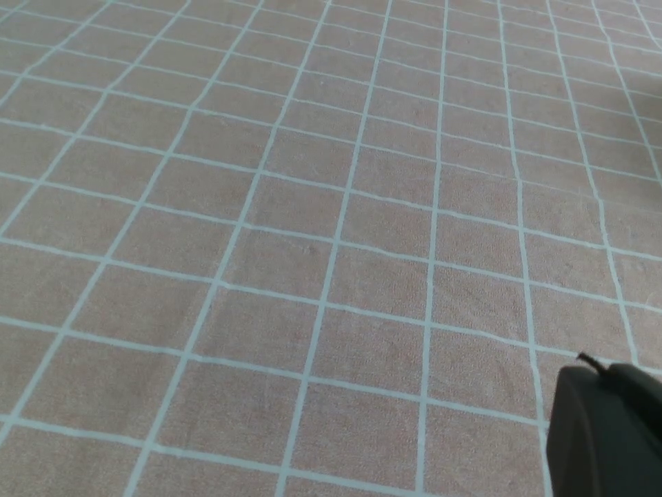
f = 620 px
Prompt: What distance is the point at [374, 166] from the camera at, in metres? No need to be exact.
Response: Somewhere near 0.36 metres.

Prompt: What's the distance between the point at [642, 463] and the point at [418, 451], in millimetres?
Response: That's roughly 161 millimetres.

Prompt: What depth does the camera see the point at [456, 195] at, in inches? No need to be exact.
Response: It's 14 inches away.

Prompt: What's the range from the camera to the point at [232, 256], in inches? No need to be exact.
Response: Roughly 11 inches from the viewpoint.

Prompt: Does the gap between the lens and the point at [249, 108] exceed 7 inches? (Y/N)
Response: Y.

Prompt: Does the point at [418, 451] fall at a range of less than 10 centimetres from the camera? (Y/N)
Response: N.

